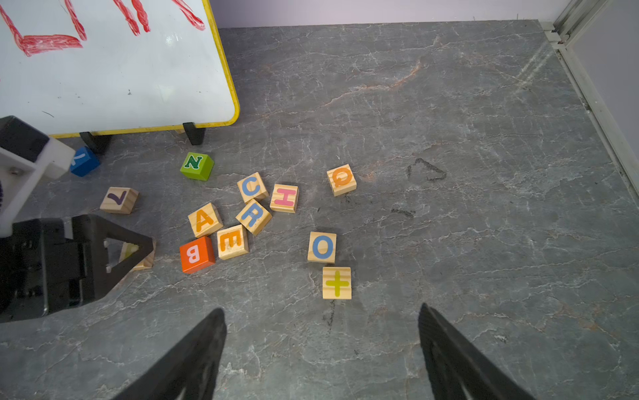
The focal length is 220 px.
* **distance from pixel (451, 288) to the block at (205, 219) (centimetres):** 28.7
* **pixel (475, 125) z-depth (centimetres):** 31.7
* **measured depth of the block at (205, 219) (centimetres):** 27.0
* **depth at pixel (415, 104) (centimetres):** 33.7
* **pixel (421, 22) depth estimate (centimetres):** 41.3
